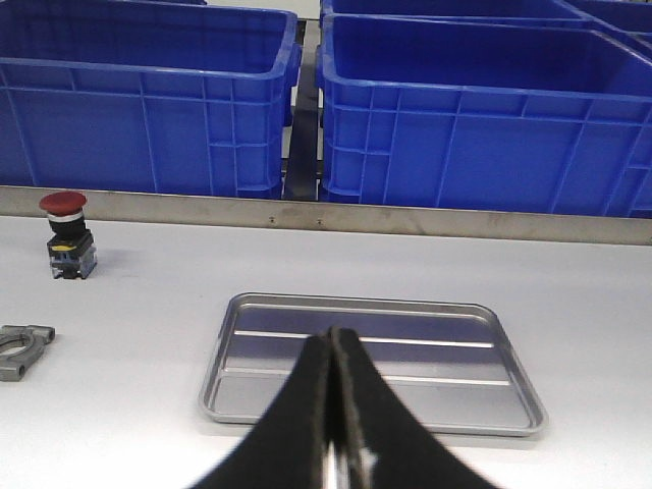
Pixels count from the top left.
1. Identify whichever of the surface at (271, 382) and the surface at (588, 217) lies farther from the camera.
the surface at (588, 217)
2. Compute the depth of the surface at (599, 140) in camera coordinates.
approx. 50.2 cm
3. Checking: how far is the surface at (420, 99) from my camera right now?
approx. 48.3 cm
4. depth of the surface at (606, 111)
approx. 48.3 cm
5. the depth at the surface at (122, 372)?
approx. 36.0 cm
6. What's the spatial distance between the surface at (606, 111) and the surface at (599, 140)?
approx. 3.1 cm
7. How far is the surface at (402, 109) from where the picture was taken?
approx. 48.8 cm
